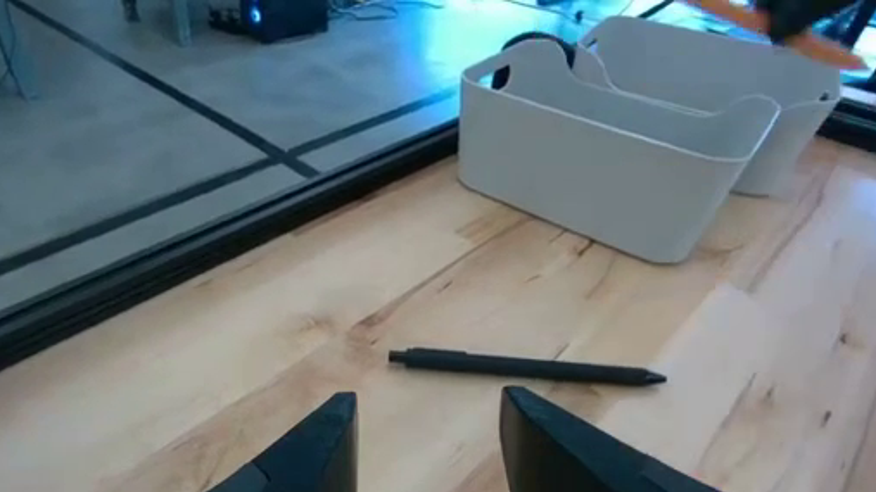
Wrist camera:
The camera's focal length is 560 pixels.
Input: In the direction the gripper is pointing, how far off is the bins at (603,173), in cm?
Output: 26.8 cm
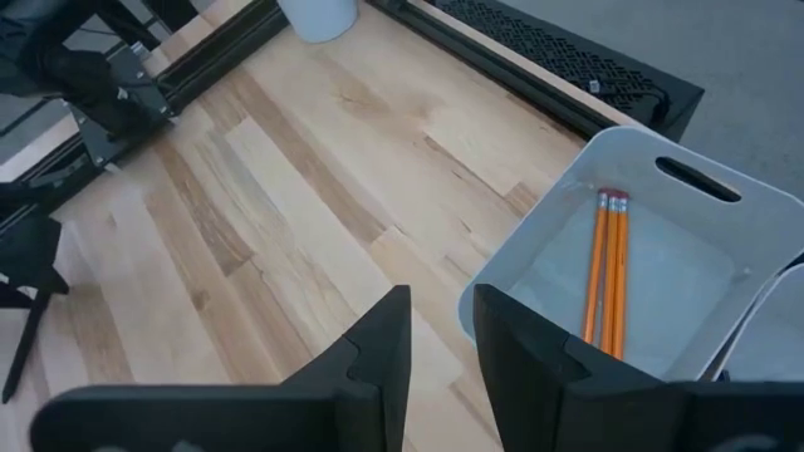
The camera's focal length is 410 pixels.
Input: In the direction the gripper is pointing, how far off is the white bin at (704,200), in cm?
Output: 18.3 cm
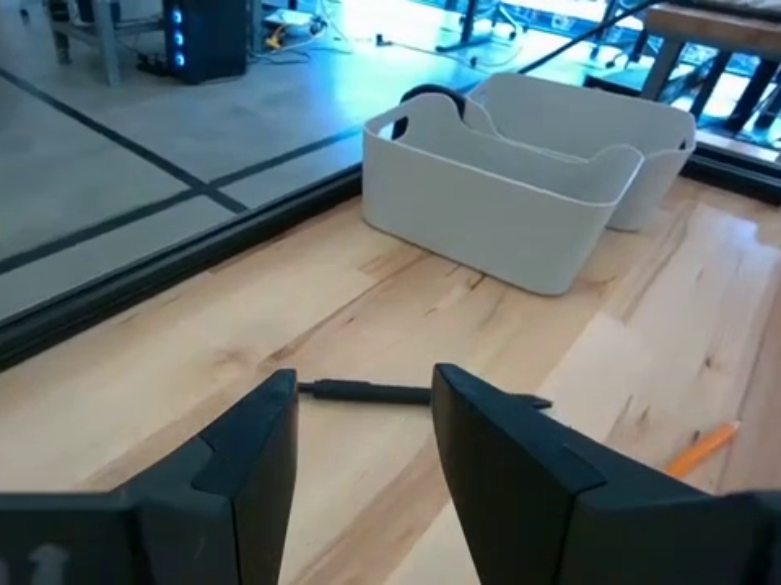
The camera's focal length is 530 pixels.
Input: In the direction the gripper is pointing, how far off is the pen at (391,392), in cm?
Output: 16.5 cm
